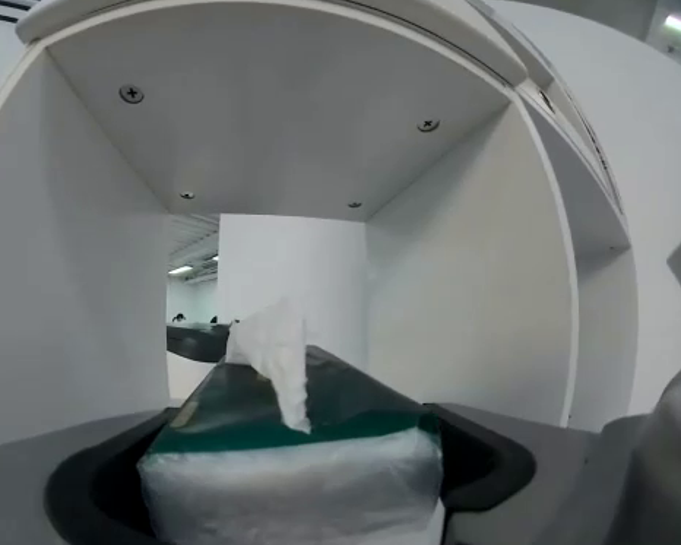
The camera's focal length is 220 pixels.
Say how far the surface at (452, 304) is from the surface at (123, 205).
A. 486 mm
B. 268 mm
B.
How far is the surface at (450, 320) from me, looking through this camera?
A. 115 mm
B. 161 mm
B.
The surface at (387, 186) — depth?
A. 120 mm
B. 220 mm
B.
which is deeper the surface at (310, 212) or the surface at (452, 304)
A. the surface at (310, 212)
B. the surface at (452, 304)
A.
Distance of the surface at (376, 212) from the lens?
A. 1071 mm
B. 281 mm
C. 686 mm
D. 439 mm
B.
